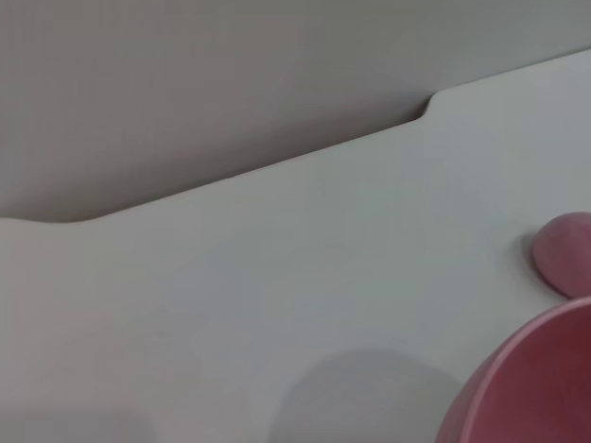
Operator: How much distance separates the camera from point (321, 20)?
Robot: 37.3 cm.
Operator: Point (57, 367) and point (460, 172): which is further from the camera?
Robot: Point (460, 172).
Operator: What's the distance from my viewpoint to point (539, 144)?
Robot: 52.9 cm.
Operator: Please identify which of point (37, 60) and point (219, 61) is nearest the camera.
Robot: Point (37, 60).
